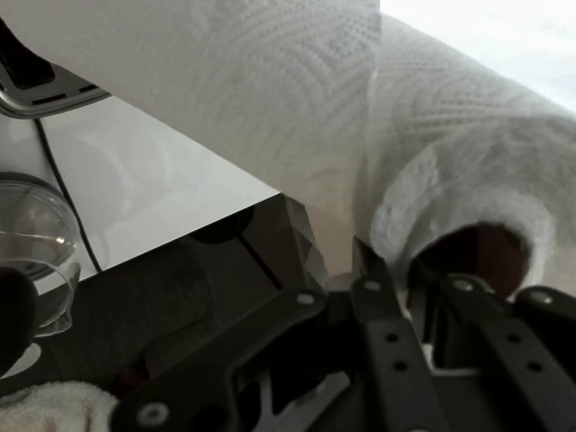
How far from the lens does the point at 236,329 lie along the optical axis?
108mm

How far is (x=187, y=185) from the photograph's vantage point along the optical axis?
77.3 centimetres

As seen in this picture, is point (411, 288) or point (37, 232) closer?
point (411, 288)

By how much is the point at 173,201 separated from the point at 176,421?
71.5cm

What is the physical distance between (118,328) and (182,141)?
68.6cm

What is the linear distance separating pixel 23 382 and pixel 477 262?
1286mm

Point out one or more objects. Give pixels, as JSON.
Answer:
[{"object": "paper towel roll", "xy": [336, 103]}]

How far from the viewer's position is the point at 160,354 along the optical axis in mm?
1288

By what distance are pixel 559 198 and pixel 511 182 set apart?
17 millimetres

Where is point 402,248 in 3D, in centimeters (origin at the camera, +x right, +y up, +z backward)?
(3.7, -1.0, -15.0)

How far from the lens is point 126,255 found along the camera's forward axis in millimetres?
780

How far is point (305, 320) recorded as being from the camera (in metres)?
0.11

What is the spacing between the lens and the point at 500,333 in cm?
9.7

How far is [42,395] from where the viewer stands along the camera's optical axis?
1173 millimetres

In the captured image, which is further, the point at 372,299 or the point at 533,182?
the point at 533,182

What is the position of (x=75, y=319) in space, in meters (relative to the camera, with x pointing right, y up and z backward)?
(-0.514, -0.250, -1.161)

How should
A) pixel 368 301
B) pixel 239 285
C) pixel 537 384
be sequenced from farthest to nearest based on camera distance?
pixel 239 285 > pixel 368 301 > pixel 537 384

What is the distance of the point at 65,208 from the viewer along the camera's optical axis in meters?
0.64
